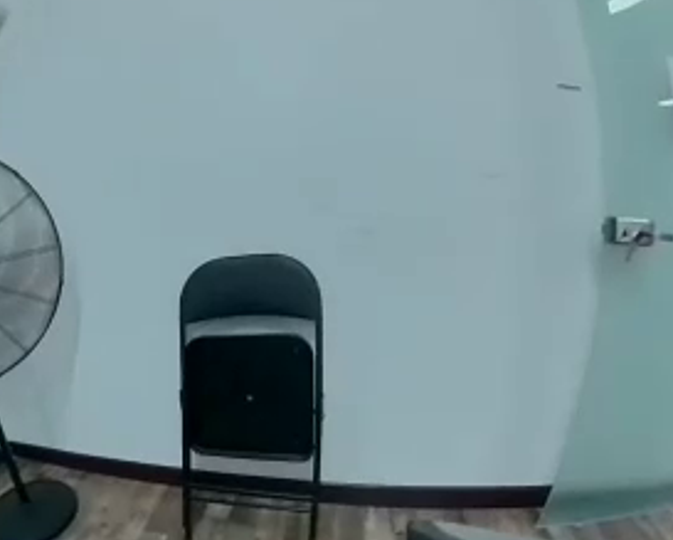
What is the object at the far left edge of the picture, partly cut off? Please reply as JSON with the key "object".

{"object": "pedestal fan"}

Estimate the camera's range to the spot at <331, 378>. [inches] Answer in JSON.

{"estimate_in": 48.4}

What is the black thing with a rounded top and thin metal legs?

It is a folding chair.

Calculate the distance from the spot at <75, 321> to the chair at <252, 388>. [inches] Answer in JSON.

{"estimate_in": 29.6}

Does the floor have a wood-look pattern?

Yes, it does.

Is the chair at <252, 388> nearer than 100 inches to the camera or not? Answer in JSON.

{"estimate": true}

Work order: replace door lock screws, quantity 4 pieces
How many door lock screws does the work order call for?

The work order calls for 4 pieces.

